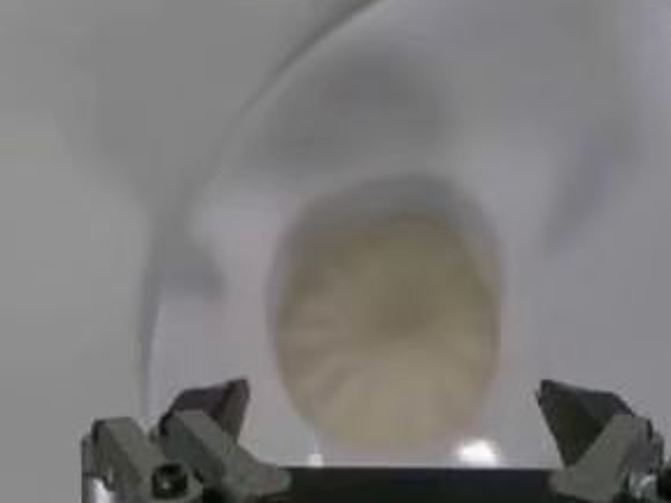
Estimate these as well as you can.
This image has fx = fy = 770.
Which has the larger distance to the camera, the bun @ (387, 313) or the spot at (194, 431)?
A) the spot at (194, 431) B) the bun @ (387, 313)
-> B
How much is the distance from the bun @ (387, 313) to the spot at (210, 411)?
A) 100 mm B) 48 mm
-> A
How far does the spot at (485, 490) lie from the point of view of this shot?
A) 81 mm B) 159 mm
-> B
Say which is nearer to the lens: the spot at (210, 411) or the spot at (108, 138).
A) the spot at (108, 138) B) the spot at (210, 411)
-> B
